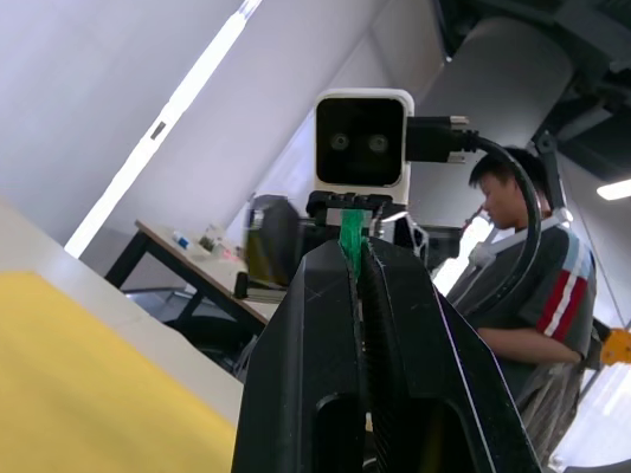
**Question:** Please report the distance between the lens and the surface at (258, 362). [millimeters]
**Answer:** The camera is 66 mm from the surface at (258, 362).

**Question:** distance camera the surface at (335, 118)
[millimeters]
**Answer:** Roughly 219 mm from the viewpoint.

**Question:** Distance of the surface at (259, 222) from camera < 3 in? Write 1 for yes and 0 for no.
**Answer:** 0

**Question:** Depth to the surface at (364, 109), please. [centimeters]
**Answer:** I'd say 21.4 cm.

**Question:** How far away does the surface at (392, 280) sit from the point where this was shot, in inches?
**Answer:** Roughly 3.0 in from the viewpoint.

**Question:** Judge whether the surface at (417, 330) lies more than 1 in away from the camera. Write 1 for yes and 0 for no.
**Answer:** 1

